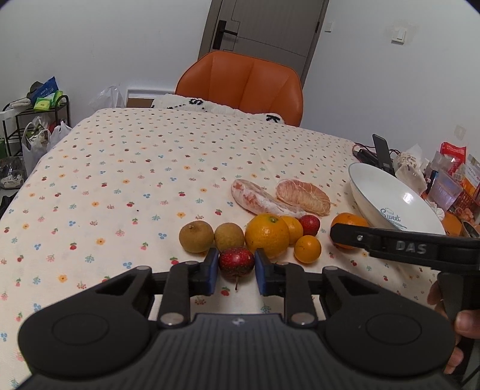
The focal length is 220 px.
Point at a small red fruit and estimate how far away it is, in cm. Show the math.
Position in the image: (235, 262)
Opposite edges: (224, 275), (252, 253)
Size in the image = √((252 − 224)² + (275 − 253)²) = 36 px
True size ≈ 2.5 cm
Distance from the camera = focal length × true size ÷ size in the image = 220 × 2.5 ÷ 36 = 15.3 cm
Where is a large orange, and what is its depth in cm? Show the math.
Position in the image: (267, 232)
Opposite edges: (246, 227), (289, 243)
Size in the image = √((289 − 246)² + (243 − 227)²) = 46 px
True size ≈ 3.8 cm
Distance from the camera = focal length × true size ÷ size in the image = 220 × 3.8 ÷ 46 = 18.2 cm
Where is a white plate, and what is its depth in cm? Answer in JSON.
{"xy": [387, 202], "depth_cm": 32.6}
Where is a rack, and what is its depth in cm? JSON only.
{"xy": [65, 104], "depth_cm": 117.7}
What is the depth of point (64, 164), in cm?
22.0
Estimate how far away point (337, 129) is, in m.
1.31
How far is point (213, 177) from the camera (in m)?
0.27
